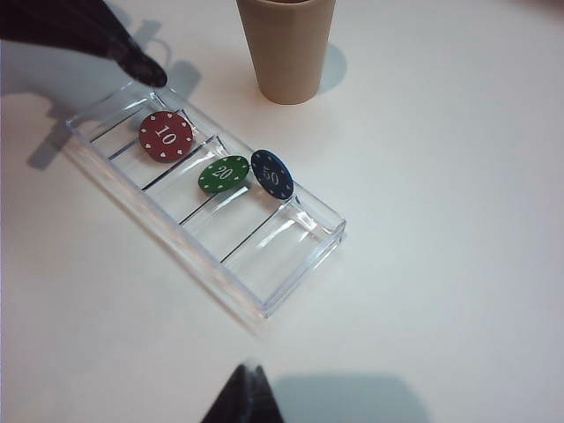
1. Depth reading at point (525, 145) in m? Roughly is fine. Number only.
0.30
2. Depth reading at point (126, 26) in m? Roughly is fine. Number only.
0.40
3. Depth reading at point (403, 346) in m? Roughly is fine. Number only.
0.23
